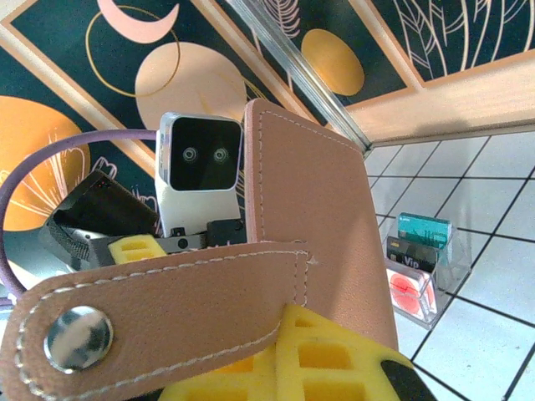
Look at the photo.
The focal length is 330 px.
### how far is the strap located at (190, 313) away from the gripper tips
roughly 1.6 inches

